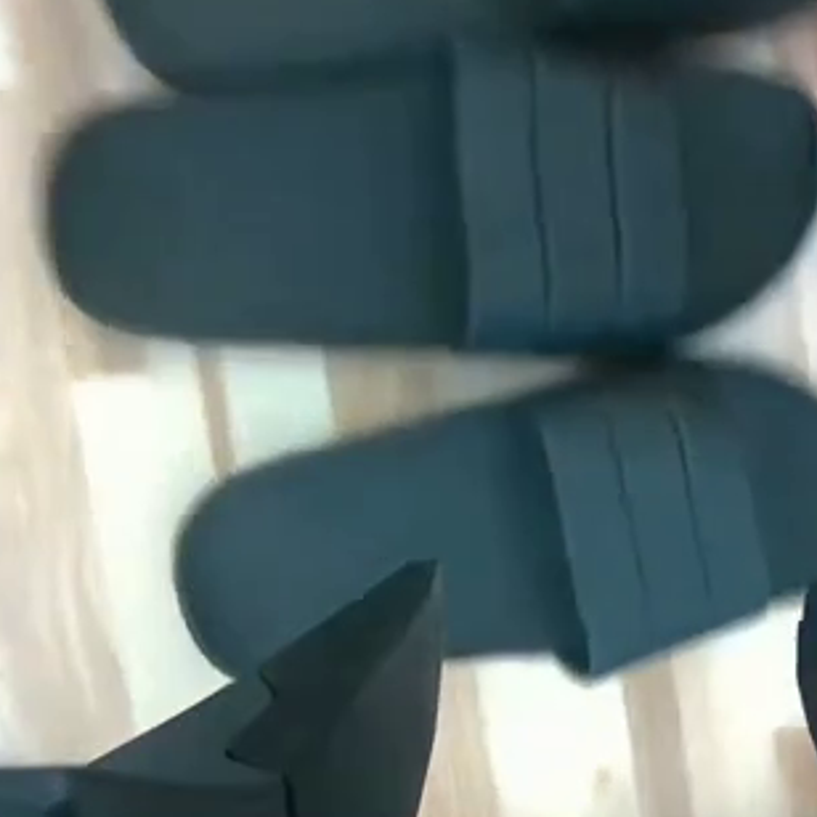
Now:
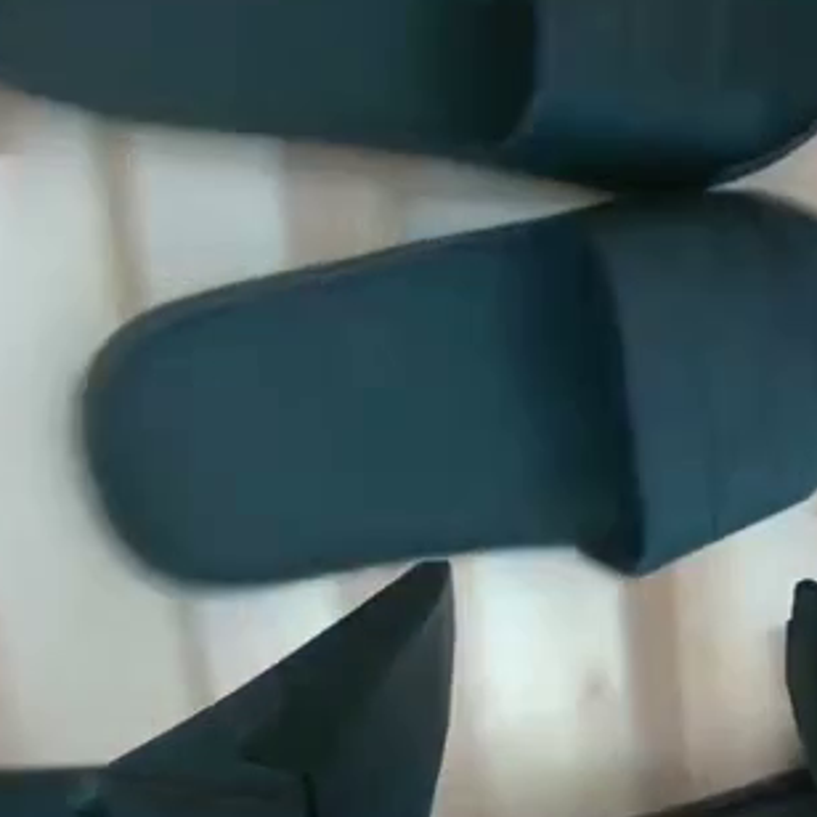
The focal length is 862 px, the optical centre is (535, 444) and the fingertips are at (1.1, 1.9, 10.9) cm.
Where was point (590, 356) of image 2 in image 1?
[545, 498]
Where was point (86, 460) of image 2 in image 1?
[177, 589]
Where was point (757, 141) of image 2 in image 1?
[689, 316]
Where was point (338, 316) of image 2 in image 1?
[358, 477]
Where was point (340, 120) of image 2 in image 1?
[357, 333]
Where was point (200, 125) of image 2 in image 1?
[256, 339]
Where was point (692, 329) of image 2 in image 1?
[621, 473]
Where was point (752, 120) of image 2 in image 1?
[678, 301]
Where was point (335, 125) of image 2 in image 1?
[352, 330]
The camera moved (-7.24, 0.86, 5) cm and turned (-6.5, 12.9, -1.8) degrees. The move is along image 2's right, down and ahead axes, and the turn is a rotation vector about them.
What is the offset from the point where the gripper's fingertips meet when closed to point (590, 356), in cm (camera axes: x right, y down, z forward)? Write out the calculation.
Same point in image 1: (545, 498)
Lens distortion: small
With the camera's turn undone = (545, 498) rotated by (6.5, -12.9, 1.8) degrees = (348, 397)
Disparity in x = 348 - 590 = -242 px
Pixels from centre = 348 - 535 = -187 px
Depth = (focal length * move right - pixels from centre * move ahead) / disparity = (862 * (-7.24) - (-187) * 5) / (-242) = (-6240.88 - (-935)) / (-242) = -5305.88 / (-242) = 21.9 cm
Right of the camera = (x - centre x) * depth / focal length = (590 - 535) * 21.9 / 862 = 1.4 cm
Down from the camera = (y - centre y) * depth / focal length = (356 - 444) * 21.9 / 862 = -2.2 cm
From the fingertips = (right, down, depth) - fingertips = (1.4, -2.2, 21.9) - (1.1, 1.9, 10.9) = (0.3, -4.1, 11.0) cm
Between the fingers? no
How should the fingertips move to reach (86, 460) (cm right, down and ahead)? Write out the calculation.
Same point in image 1: (177, 589)
Lens distortion: small
With the camera's turn undone = (177, 589) rotated by (6.5, -12.9, 1.8) degrees = (-76, 486)
Disparity in x = -76 - 86 = -162 px
Pixels from centre = -76 - 535 = -611 px
Depth = (focal length * move right - pixels from centre * move ahead) / disparity = (862 * (-7.24) - (-611) * 5) / (-162) = (-6240.88 - (-3055)) / (-162) = -3185.88 / (-162) = 19.7 cm
Right of the camera = (x - centre x) * depth / focal length = (86 - 535) * 19.7 / 862 = -10.3 cm
Down from the camera = (y - centre y) * depth / focal length = (460 - 444) * 19.7 / 862 = 0.4 cm
From the fingertips = (right, down, depth) - fingertips = (-10.3, 0.4, 19.7) - (1.1, 1.9, 10.9) = (-11.4, -1.5, 8.8) cm
Between the fingers? no
